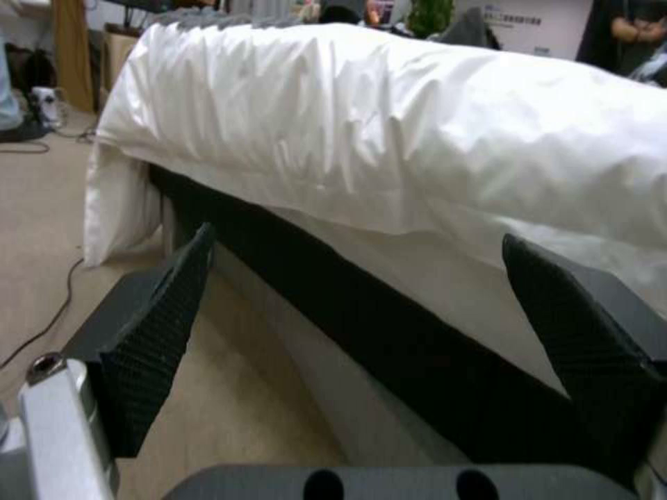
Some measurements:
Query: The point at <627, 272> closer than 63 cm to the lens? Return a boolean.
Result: true
